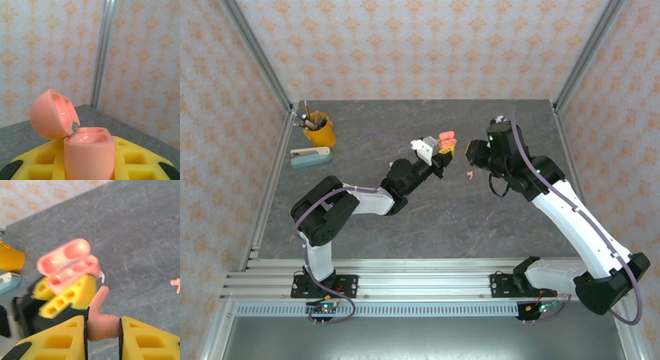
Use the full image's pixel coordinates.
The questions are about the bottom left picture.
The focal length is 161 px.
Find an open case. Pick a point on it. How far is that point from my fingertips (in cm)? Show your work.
Where the fingertips would meet: at (105, 324), depth ≈ 9.3 cm
Open case: at (70, 268), depth ≈ 17.9 cm
Forward = object depth - fingertip depth = 17.9 - 9.3 = 8.6 cm
Right of the fingertips ≈ -3.8 cm
Down from the fingertips ≈ -3.1 cm
Total distance = √(forward² + right² + down²) = √(8.6² + (-3.8)² + (-3.1)²) = 9.9 cm
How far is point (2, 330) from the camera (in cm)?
13.9
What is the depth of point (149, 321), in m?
0.352
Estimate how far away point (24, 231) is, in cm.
70.2
